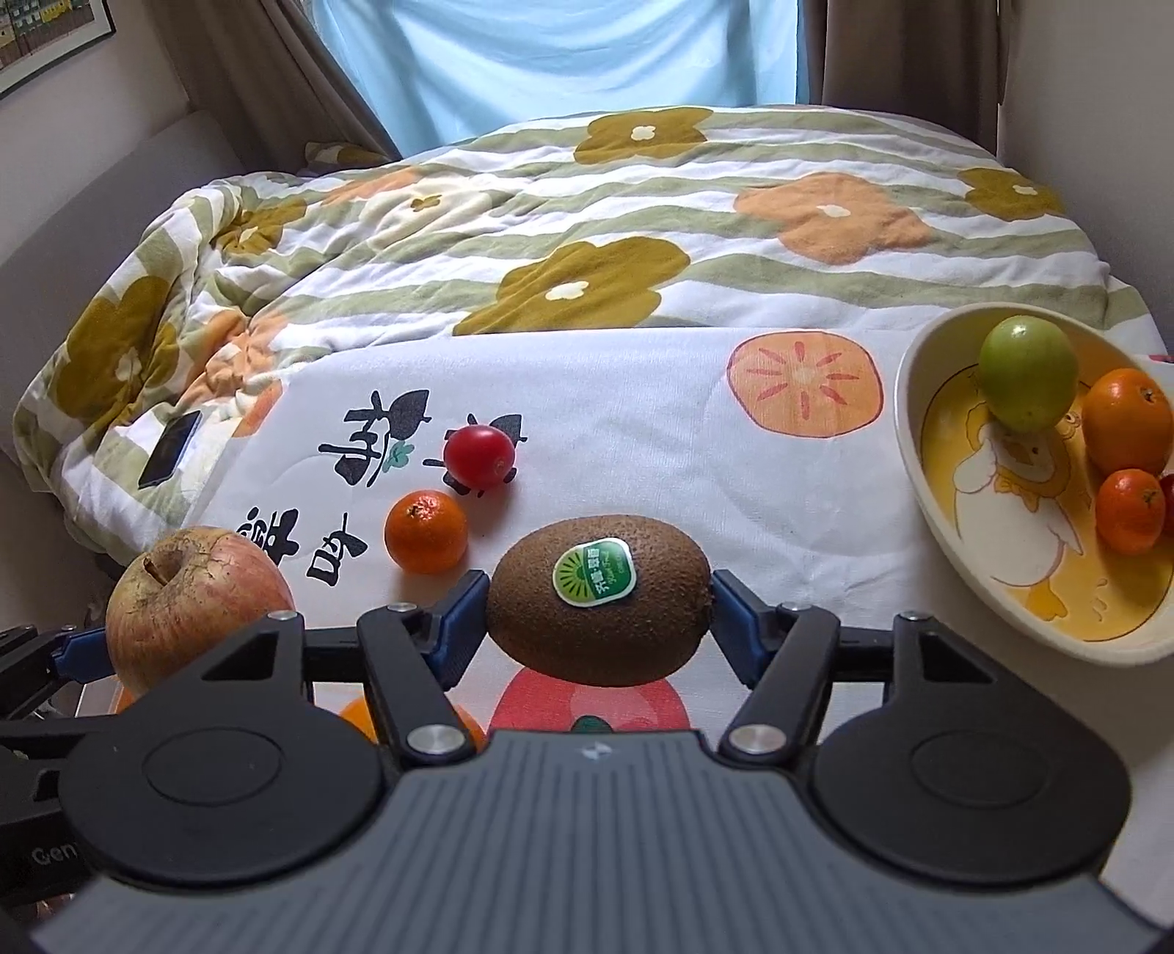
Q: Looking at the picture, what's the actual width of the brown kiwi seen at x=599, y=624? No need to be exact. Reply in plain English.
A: Somewhere near 5 cm.
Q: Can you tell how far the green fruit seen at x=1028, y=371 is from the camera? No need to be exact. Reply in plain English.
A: Approximately 18 cm.
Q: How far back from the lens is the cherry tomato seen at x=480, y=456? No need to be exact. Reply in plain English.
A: 24 cm, roughly.
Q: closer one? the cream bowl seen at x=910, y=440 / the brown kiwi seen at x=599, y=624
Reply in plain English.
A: The brown kiwi, I think.
